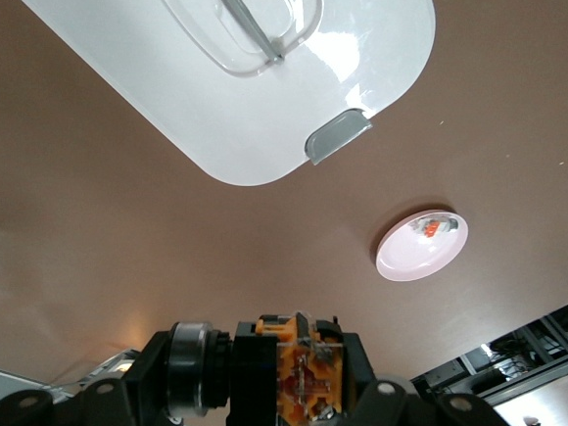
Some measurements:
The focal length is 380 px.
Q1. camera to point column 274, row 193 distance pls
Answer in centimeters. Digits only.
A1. 57.8

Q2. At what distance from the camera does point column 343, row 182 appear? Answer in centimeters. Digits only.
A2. 59.5

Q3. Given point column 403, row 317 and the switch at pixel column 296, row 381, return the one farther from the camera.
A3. point column 403, row 317

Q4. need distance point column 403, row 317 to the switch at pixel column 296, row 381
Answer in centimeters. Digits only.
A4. 85.7

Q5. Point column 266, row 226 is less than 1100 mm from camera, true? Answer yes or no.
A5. yes

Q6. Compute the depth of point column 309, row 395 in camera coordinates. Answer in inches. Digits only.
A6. 5.0

